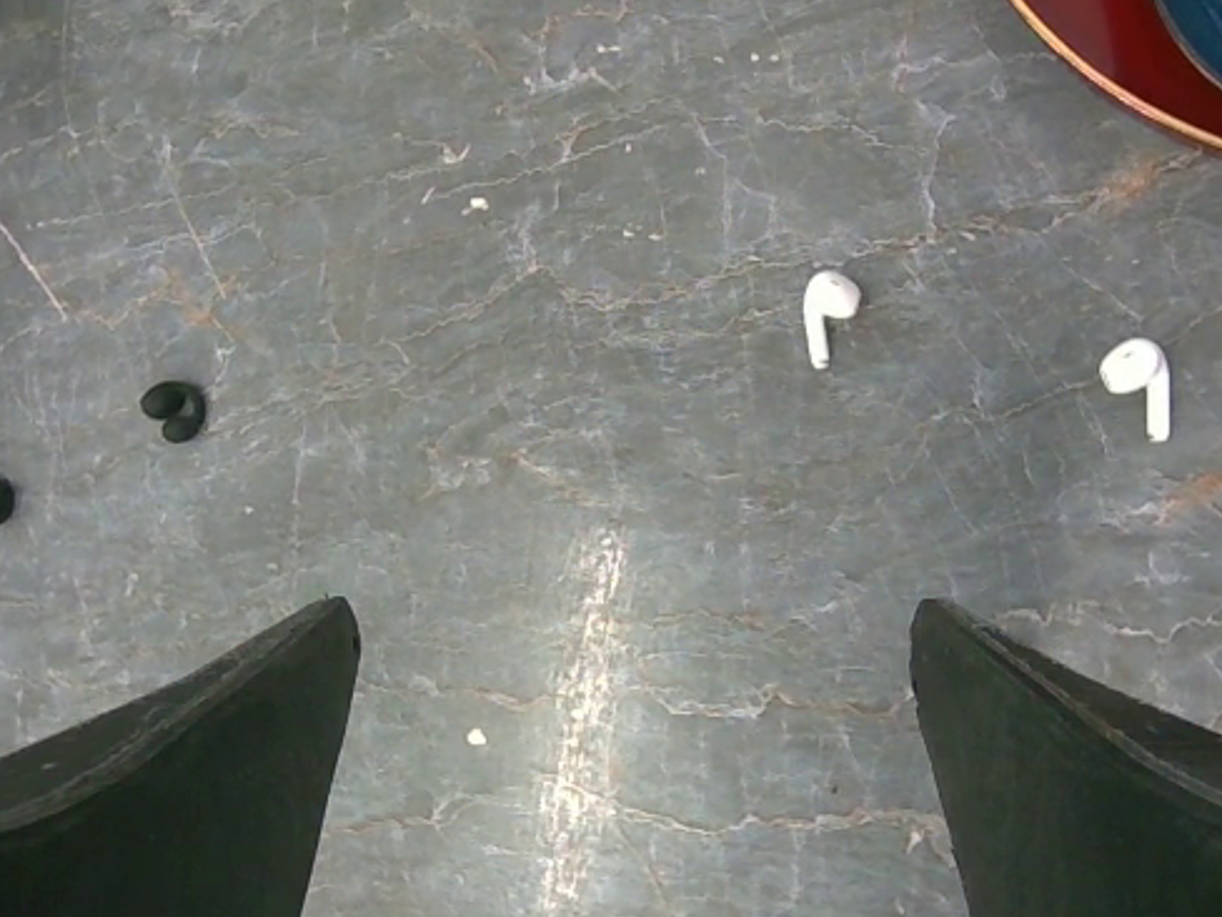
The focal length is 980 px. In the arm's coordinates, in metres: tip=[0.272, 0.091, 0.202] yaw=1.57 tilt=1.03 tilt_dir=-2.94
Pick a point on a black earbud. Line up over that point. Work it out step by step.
Black earbud: pixel (174, 402)
Where the gripper would land: (815, 618)
Gap right in the picture ≈ -0.263 m
Gap up in the picture ≈ 0.090 m
Picture right, in the arm's axes = (cos(yaw), sin(yaw)) = (cos(1.57), sin(1.57)) = (0.001, 1.000)
Picture up, in the arm's axes = (-sin(yaw), cos(yaw)) = (-1.000, 0.001)
Move = gap right × picture right + gap up × picture up = -0.263 × (0.001, 1.000) + 0.090 × (-1.000, 0.001) = (-0.090, -0.263) m
Goal = tip + move = (0.272, 0.091) + (-0.090, -0.263) = (0.182, -0.172) m
Distance to move = √((-0.090)² + (-0.263)²) = 0.278 m
Lined up to begin with (within 0.02 m)? 0.278 ≥ 0.02, so no
